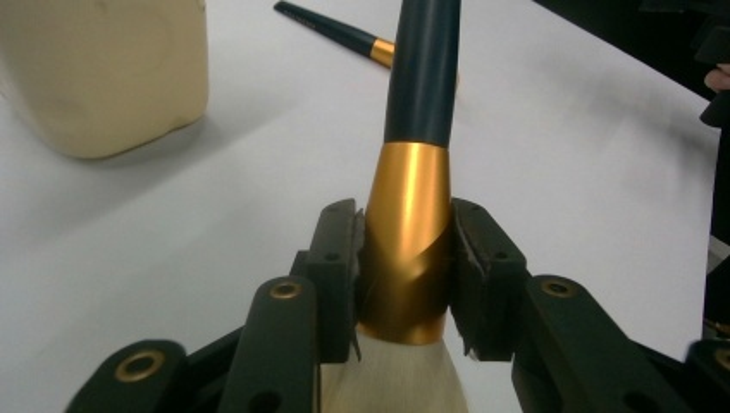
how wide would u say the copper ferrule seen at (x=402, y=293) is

18mm

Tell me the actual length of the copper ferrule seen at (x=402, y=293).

42mm

